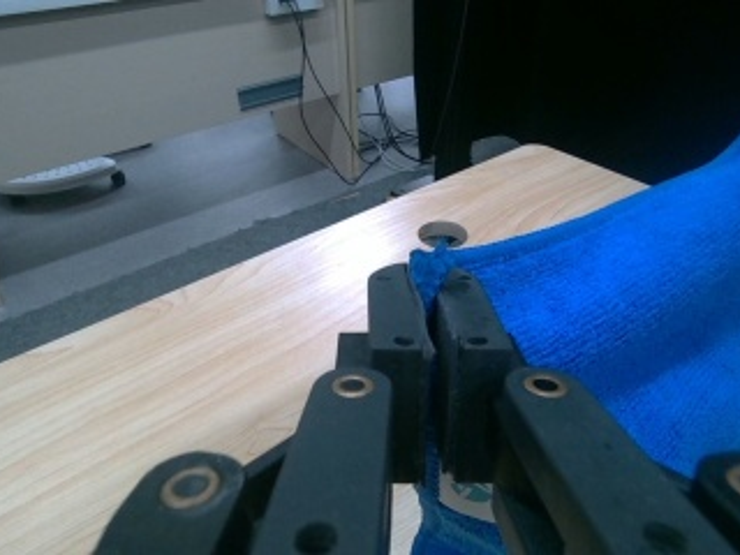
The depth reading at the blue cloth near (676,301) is 14 centimetres.
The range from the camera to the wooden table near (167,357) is 38 centimetres.
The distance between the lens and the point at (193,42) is 128 centimetres.
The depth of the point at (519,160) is 62 centimetres.
